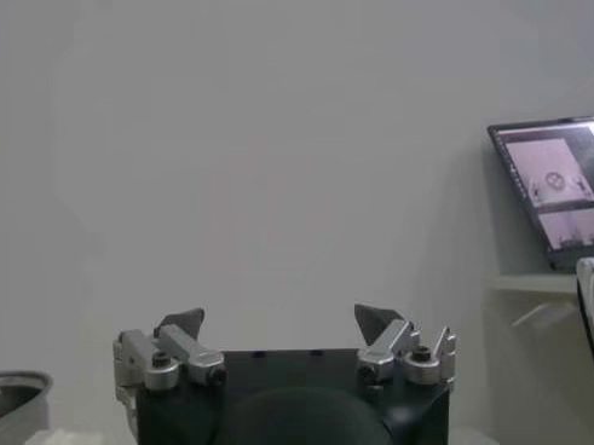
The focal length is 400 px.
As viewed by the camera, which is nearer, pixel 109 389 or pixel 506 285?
pixel 109 389

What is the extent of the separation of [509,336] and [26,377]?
2.192ft

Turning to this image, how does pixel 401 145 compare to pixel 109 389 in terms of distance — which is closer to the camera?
pixel 109 389

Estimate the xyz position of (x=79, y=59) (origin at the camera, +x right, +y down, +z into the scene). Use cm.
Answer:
(-33.3, -24.8, 58.6)

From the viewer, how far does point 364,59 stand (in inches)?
26.33

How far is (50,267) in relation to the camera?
1.840ft

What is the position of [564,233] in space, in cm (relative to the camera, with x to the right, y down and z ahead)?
(38.9, 1.7, 60.6)

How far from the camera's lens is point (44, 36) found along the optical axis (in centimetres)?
57.9

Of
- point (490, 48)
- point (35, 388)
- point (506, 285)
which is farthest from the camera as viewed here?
point (490, 48)

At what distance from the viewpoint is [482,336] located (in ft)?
2.15

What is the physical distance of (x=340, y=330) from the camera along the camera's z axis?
62.1 cm

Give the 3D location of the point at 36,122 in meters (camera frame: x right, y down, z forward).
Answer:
(-0.390, -0.150, 0.570)

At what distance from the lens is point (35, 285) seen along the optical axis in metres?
0.56

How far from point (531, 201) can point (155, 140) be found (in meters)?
0.58

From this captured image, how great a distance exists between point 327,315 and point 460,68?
0.47 metres

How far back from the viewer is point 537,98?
0.72m

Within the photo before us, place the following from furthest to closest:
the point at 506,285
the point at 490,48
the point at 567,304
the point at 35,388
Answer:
the point at 490,48
the point at 506,285
the point at 567,304
the point at 35,388

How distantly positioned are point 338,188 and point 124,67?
1.250ft

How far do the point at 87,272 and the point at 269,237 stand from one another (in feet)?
0.91

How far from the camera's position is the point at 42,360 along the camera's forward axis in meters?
0.55

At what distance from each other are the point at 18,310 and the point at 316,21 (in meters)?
0.64

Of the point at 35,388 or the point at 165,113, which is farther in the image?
the point at 165,113

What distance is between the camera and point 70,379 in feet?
1.81
